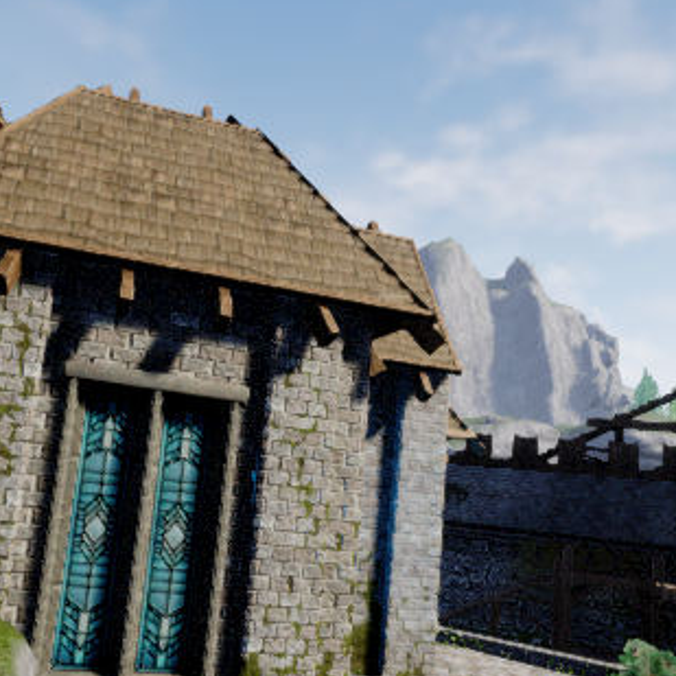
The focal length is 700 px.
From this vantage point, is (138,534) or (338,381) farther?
(338,381)

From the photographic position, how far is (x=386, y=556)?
12788 mm

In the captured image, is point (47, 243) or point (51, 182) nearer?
point (47, 243)

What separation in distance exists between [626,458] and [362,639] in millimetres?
23798

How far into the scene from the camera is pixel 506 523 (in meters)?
32.5

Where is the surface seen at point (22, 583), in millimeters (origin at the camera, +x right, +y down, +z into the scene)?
(-3661, 2847, 7493)

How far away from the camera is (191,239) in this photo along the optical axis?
895 centimetres

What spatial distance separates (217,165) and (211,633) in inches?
258

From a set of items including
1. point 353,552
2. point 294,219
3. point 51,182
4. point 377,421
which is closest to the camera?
point 51,182

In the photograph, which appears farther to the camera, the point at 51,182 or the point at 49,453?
the point at 51,182

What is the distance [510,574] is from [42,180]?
95.8 feet

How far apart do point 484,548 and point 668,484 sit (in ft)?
25.8

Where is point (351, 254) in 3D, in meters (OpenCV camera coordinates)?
(0.11, -1.15, 10.12)

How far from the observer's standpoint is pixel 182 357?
8.78m

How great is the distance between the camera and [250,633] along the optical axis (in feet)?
27.3

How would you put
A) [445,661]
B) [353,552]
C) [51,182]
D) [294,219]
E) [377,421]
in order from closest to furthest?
[51,182], [353,552], [294,219], [377,421], [445,661]

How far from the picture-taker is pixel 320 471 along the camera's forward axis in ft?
29.8

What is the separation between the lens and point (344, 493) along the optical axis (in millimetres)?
9403

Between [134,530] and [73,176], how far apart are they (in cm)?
467

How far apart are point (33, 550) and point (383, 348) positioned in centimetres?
733

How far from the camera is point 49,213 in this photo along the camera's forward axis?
26.9 feet

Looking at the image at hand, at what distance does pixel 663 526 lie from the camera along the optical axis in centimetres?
3108

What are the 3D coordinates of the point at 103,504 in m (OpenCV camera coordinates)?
(-2.90, 2.05, 8.17)
